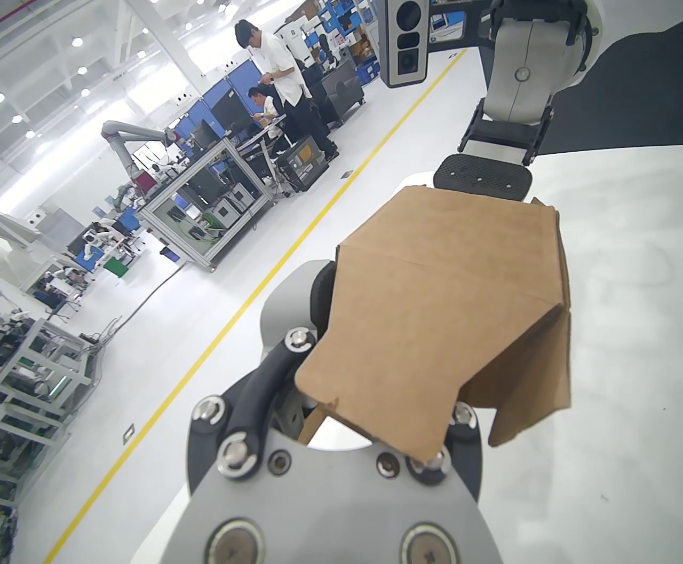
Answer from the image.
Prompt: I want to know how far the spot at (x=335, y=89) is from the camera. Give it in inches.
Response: 149 in

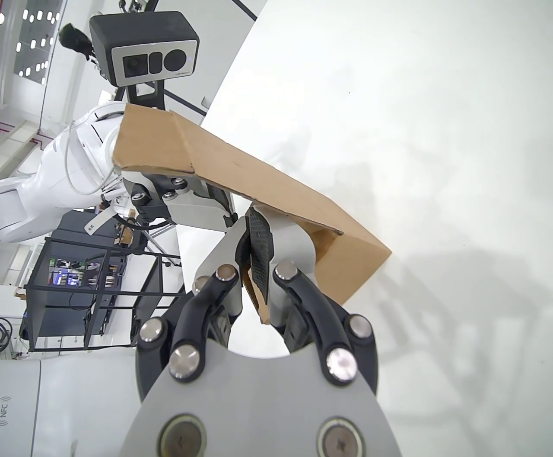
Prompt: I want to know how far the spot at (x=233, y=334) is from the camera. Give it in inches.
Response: 11 in

